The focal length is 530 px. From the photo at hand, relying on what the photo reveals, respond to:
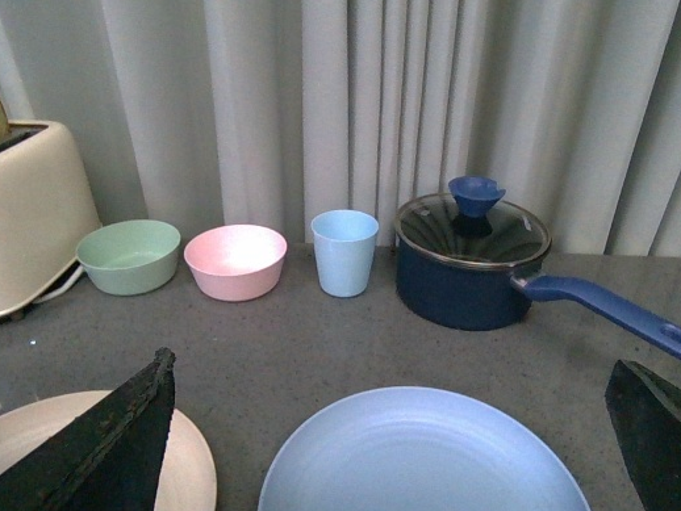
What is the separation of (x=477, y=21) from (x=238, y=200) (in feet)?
1.145

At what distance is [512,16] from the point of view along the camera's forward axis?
22.94 inches

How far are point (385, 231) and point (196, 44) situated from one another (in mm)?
326

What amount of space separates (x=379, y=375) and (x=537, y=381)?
0.487ft

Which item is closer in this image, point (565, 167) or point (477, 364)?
point (477, 364)

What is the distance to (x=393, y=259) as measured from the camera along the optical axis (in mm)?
672

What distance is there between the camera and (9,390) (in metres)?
0.470

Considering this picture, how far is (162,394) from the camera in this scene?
0.093 meters

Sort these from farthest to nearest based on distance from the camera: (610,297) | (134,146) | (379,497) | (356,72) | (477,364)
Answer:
(134,146) > (356,72) > (477,364) > (610,297) > (379,497)

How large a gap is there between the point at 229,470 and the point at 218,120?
1.314 ft

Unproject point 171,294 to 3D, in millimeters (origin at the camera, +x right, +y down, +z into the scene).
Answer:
(-193, 45, 598)

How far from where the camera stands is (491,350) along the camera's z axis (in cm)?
52.8

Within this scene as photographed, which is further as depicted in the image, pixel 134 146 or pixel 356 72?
pixel 134 146

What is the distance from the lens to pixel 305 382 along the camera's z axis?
1.587ft

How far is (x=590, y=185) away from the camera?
655 millimetres

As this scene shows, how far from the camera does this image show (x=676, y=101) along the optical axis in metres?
0.582

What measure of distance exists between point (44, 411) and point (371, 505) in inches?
10.50

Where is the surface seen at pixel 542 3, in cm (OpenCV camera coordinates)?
(21.5, -27.0, 55.4)

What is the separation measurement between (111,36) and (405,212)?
1.233 feet

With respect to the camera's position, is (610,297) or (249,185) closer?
(610,297)

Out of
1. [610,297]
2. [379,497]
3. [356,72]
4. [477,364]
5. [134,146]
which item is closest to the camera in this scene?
[379,497]

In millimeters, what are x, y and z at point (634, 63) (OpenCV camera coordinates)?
(317, -208, 560)

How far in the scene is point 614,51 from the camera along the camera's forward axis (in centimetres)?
57.4
